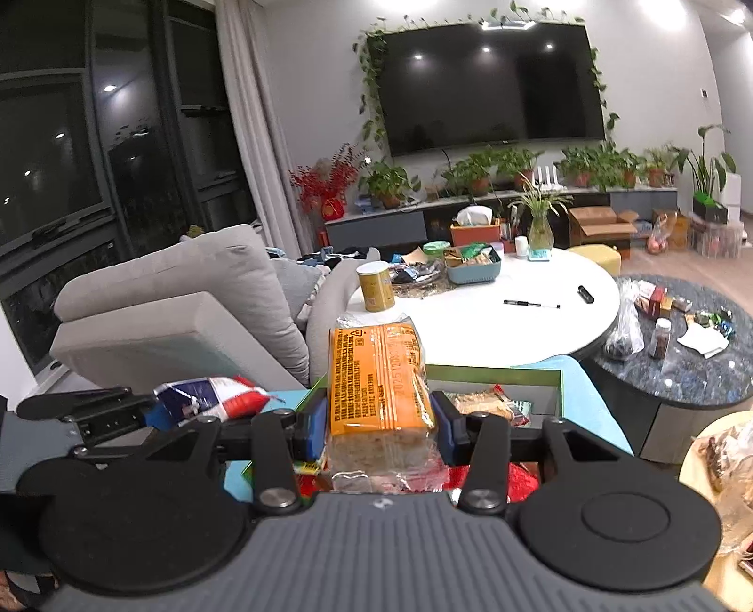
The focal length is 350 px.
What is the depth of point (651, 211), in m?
1.90
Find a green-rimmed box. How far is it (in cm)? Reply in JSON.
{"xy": [540, 387], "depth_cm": 35.2}
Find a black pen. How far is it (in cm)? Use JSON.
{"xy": [511, 302], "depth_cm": 82.7}
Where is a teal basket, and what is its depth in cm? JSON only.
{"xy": [484, 273], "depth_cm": 95.4}
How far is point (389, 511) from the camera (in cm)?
5.4
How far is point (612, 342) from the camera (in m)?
0.67
